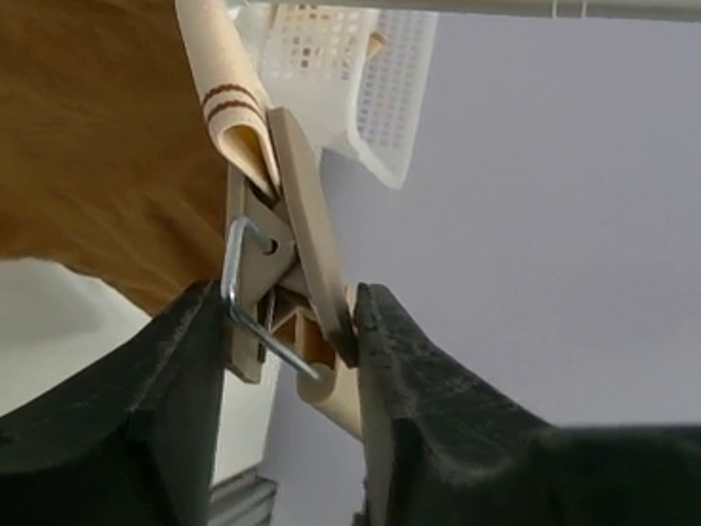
What's the camera's distance to pixel (347, 77)? Roughly is fine. Don't use digits.
Answer: Sixty centimetres.
closer one? pixel (277, 147) / pixel (515, 359)
Answer: Pixel (277, 147).
Say which is nearer to the lens: pixel (296, 71) or pixel (418, 448).
Answer: Pixel (418, 448).
What distance is pixel (536, 136) from the camera at? Roughly is fine. Don't use digits.
Answer: Eighty-six centimetres.
Let me know the depth of pixel (128, 509). Roughly is fine. Don't use digits.
Answer: Seven centimetres.
Using depth, how far is pixel (418, 448) from pixel (347, 77)? Roughly is fine. Don't use digits.
Answer: Fifty-six centimetres.
Say how far pixel (515, 359) is from pixel (128, 509). Roughly is fine. Don't use digits.
Answer: Eighty-one centimetres.
